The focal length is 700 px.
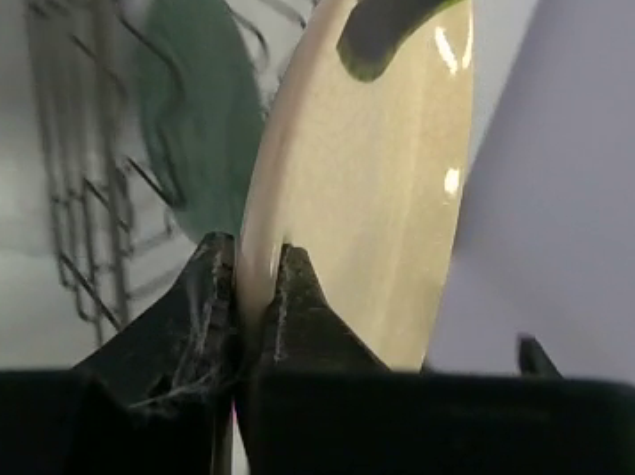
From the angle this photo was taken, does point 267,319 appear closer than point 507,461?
No

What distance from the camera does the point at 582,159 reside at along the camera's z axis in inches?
33.73

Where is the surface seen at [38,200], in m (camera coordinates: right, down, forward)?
(-0.157, -0.021, 0.386)

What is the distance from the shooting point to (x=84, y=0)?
34.5 cm

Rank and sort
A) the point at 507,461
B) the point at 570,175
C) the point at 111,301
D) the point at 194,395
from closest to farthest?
1. the point at 507,461
2. the point at 194,395
3. the point at 111,301
4. the point at 570,175

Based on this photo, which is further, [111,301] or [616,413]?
[111,301]

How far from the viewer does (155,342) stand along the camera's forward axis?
0.292 ft

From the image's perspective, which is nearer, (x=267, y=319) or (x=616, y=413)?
(x=616, y=413)

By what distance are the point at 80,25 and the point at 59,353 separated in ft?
0.722

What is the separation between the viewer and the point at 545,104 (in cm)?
87.0

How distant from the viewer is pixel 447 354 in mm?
1005

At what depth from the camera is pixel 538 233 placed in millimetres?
903

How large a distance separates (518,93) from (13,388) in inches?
35.98

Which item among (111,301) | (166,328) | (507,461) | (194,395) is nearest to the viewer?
(507,461)

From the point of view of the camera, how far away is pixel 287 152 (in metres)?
0.118

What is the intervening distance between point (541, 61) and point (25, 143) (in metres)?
0.685

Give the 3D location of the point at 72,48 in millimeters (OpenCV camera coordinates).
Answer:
(-129, -99, 354)

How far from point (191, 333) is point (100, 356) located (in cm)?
1.3

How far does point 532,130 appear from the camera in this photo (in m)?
0.884

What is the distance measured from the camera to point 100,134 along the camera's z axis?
0.395 meters

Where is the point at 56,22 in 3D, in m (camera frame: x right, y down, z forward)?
(-0.132, -0.109, 0.339)

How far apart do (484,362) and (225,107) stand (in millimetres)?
756

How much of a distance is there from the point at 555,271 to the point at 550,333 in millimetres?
81
